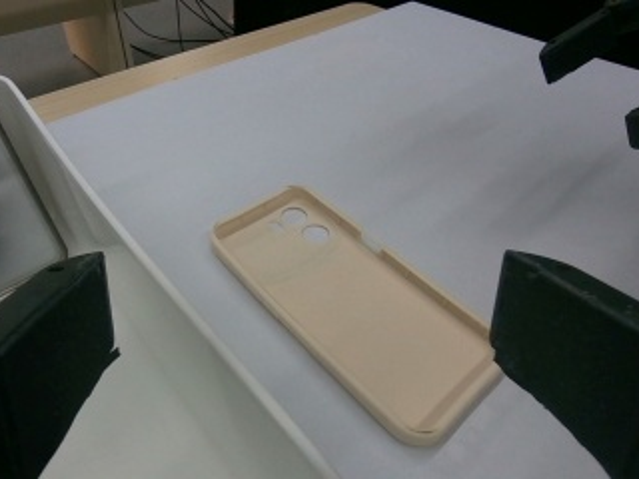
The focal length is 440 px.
**Question:** How far does the camera sit from the long white tray at (180, 420)? Report lengths in cm. A rough figure will do.
**Answer:** Roughly 20 cm from the viewpoint.

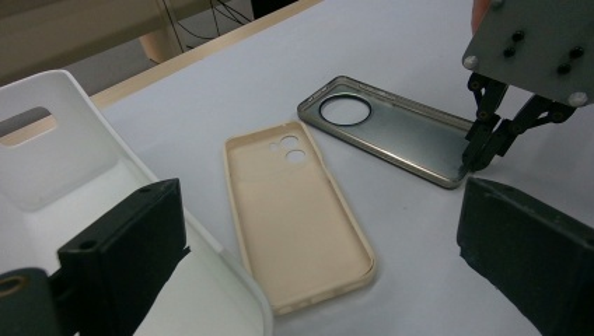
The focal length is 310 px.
**Question:** How far does the camera sit from the beige phone case? Report lengths in cm. A rough figure will do.
**Answer:** Roughly 21 cm from the viewpoint.

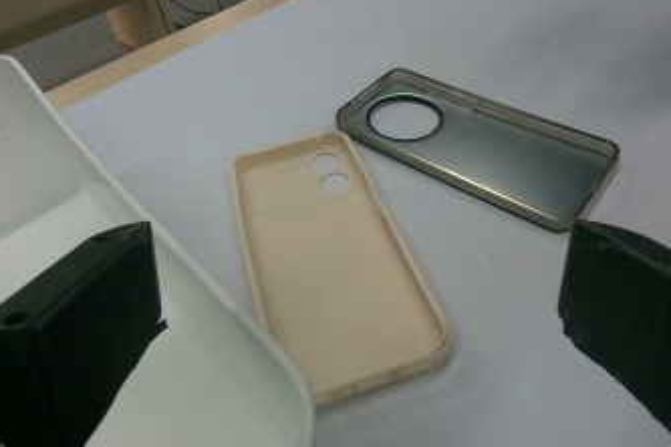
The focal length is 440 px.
**Question:** How far does the camera sit from the beige phone case? Report lengths in cm. A rough figure will do.
**Answer:** Roughly 21 cm from the viewpoint.

